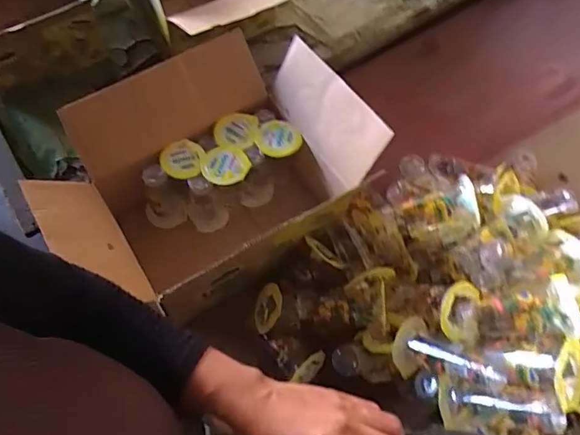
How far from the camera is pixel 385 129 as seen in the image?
0.699 meters

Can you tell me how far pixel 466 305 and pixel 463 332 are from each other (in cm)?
3.4

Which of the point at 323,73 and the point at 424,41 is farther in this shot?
the point at 424,41

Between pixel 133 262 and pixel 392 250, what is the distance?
0.412m

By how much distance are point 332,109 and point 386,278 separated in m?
0.268

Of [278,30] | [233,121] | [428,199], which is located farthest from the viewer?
[278,30]

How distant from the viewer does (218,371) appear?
0.416 m

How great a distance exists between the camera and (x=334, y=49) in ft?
3.335

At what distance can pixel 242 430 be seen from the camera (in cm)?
39.9

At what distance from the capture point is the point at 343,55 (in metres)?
1.014

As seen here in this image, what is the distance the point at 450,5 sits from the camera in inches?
42.91

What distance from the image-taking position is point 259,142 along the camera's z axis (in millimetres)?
805

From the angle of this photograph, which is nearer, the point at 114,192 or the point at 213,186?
the point at 213,186

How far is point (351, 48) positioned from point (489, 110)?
30.2 centimetres

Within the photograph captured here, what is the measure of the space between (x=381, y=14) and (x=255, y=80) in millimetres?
409

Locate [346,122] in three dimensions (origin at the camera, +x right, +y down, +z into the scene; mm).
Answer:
(82, -143, 729)

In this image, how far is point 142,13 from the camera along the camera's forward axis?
3.134 feet

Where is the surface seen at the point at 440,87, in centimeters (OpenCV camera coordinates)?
(30.1, -26.3, 100.2)

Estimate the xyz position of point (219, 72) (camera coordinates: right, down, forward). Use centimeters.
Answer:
(-11.7, -23.9, 77.9)

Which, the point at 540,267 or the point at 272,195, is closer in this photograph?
the point at 540,267

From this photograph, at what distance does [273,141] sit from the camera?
0.807 metres

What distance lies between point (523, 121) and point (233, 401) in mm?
847

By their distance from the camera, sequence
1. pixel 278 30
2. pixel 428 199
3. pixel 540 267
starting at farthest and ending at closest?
pixel 278 30
pixel 428 199
pixel 540 267
